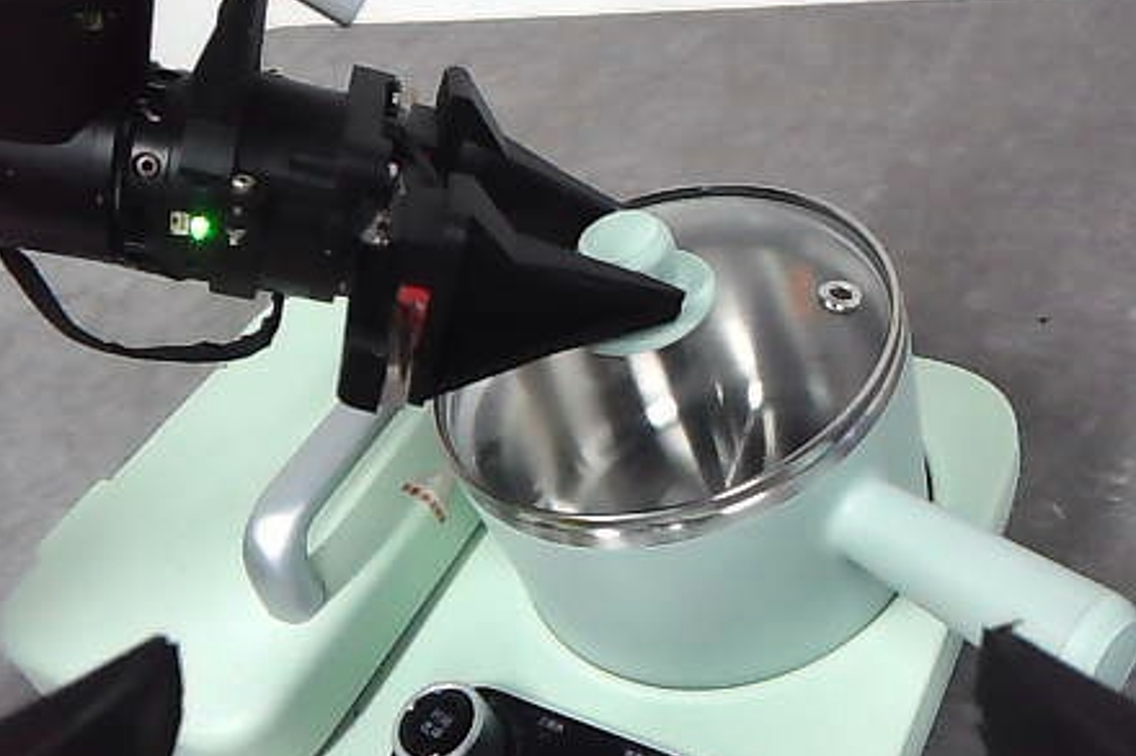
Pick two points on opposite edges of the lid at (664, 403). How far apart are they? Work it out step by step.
Actual size ≈ 14.4 cm
Edge pixels: (535, 531), (851, 219)
Size in the image = √((851 - 535)² + (531 - 219)²) = 444 px
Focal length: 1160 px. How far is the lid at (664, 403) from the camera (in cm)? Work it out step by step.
Distance from the camera = focal length × actual size / size in the image = 1160 × 14.4 / 444 = 37.6 cm
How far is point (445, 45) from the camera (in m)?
0.946
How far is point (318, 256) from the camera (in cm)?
31.6
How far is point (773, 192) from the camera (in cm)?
39.4
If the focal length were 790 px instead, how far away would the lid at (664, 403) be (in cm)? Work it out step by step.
Distance from the camera = focal length × actual size / size in the image = 790 × 14.4 / 444 = 25.6 cm
